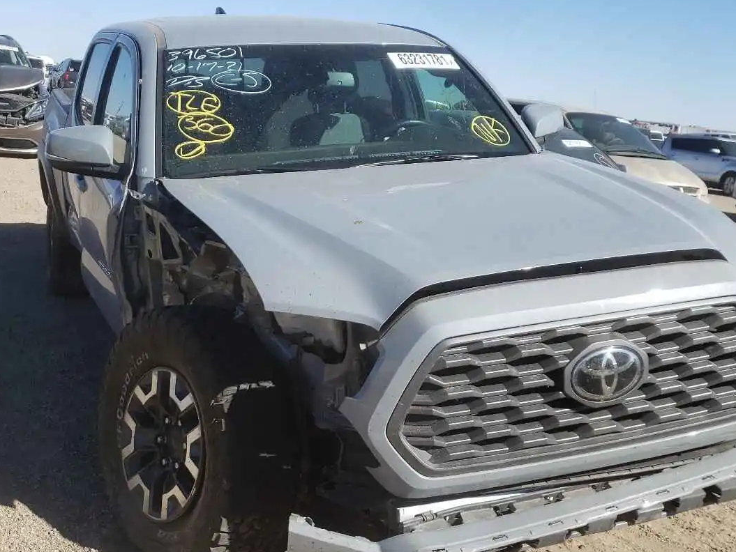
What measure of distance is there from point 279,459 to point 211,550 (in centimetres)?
39

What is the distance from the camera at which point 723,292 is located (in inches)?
112

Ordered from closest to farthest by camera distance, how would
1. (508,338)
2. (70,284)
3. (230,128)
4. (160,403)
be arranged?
(508,338) → (160,403) → (230,128) → (70,284)

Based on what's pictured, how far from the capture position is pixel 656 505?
2844mm

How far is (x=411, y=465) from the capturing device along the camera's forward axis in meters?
2.59

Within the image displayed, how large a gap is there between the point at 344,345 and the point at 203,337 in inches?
20.9

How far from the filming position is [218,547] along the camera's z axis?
2926 millimetres

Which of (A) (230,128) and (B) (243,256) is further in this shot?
(A) (230,128)

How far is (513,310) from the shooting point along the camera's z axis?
2.59 m

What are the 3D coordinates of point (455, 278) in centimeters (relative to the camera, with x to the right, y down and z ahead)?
(24, 1, 265)

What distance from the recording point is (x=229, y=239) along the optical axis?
3036 mm

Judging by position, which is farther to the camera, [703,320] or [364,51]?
[364,51]

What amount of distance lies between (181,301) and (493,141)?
1660 millimetres

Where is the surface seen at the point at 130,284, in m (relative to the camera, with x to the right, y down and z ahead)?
(-1.04, 0.04, 4.12)

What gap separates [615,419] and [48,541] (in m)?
2.17

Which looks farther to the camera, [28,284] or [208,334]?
[28,284]

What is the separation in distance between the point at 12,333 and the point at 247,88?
274cm

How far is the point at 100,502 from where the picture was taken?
386 centimetres

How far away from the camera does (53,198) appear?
6.45m

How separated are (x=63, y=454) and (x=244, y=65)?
1.94 metres

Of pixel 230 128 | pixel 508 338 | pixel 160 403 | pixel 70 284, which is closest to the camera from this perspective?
pixel 508 338

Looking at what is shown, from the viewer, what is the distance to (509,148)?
14.5 feet

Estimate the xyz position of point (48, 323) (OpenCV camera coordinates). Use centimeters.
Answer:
(-211, 31, 621)
